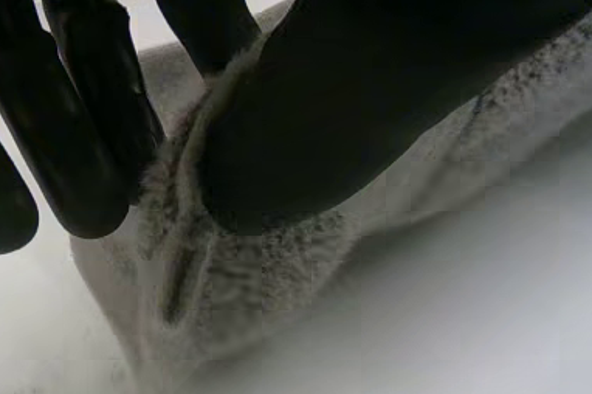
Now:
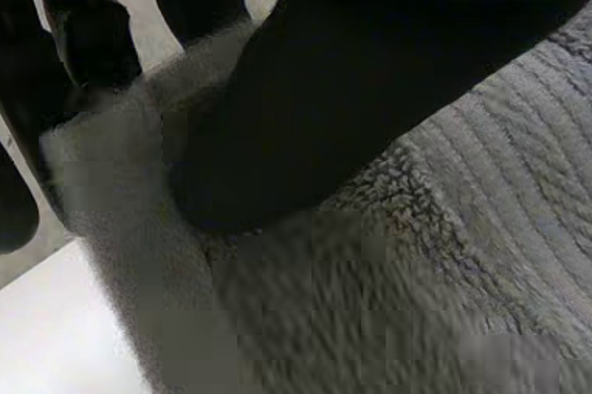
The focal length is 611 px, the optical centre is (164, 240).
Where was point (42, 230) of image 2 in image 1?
out of view
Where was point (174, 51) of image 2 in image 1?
out of view
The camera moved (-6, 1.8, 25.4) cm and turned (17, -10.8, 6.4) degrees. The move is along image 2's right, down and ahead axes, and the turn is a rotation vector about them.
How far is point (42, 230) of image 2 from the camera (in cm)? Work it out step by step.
In image 1: out of view, so can't triangulate
Depth by eye ≈ 52.4 cm
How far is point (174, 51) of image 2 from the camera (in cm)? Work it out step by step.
In image 1: out of view, so can't triangulate
Depth by eye ≈ 54.3 cm
